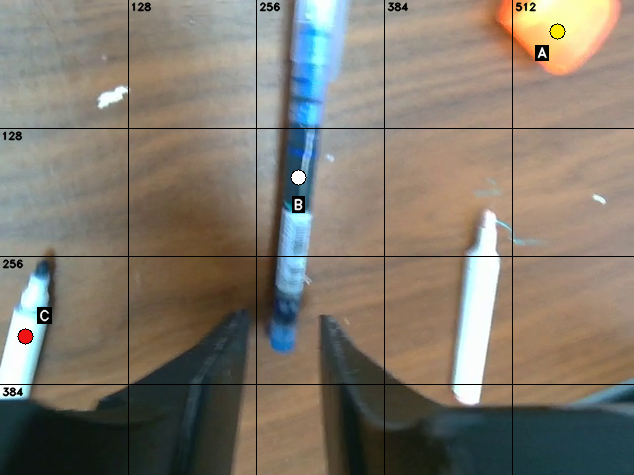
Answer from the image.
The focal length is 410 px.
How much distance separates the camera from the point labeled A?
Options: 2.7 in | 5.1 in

5.1 in

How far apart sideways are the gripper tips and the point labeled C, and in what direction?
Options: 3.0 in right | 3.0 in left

3.0 in left

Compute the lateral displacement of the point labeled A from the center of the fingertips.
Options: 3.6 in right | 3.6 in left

3.6 in right

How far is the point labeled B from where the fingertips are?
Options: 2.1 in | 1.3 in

2.1 in

